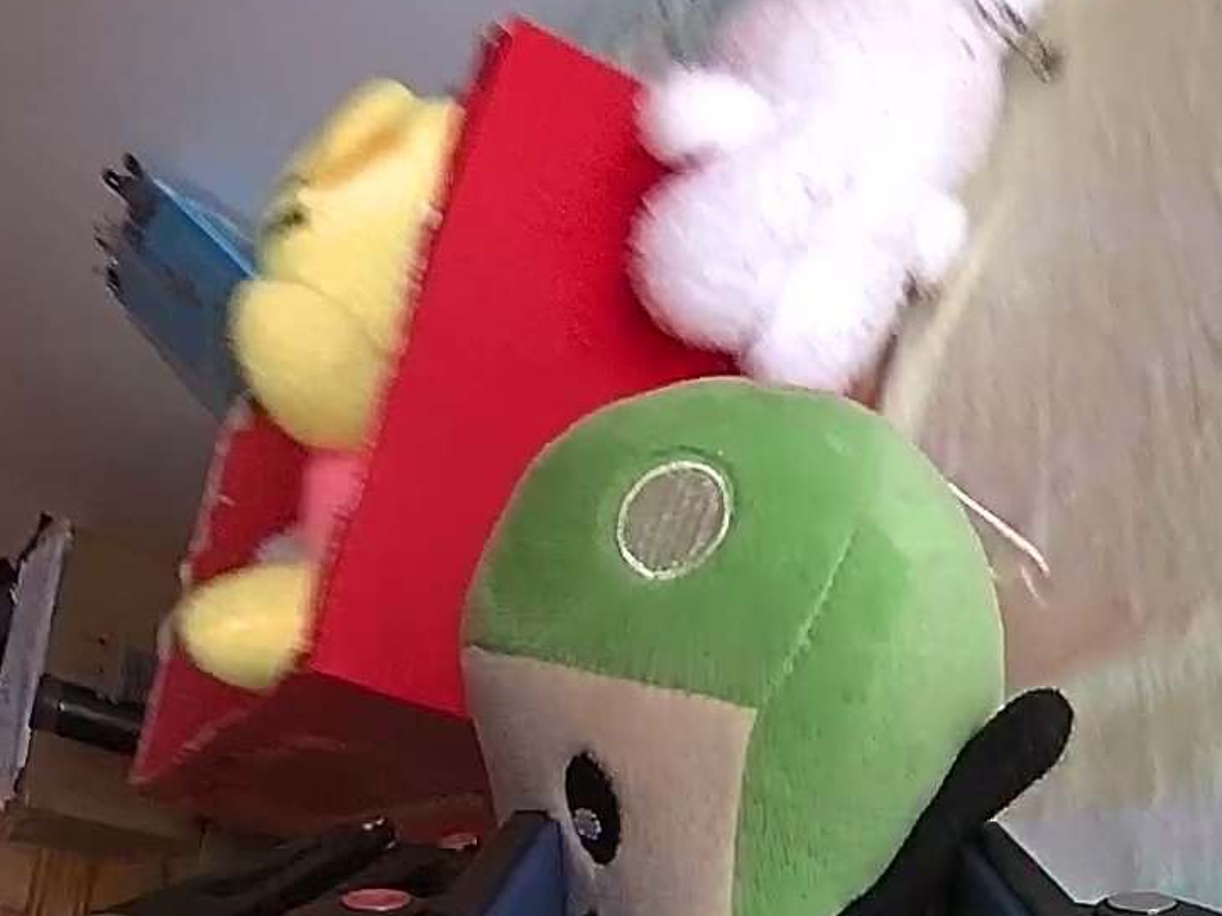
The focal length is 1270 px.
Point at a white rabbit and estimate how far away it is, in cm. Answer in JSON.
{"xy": [823, 147], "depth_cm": 29.8}
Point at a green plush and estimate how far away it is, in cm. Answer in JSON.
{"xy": [731, 621], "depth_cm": 13.4}
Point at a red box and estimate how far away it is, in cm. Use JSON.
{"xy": [533, 330], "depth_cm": 30.4}
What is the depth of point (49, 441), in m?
1.66
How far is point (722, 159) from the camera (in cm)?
30.2
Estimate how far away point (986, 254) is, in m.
0.33
